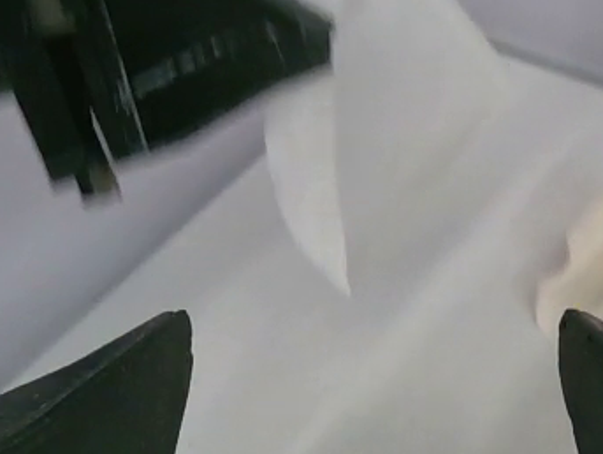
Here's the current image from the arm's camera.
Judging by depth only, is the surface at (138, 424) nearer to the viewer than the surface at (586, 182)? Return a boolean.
true
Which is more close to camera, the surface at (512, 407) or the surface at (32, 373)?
the surface at (512, 407)
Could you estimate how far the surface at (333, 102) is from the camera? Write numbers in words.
twenty-four centimetres
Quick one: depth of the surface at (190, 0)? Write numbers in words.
twenty centimetres
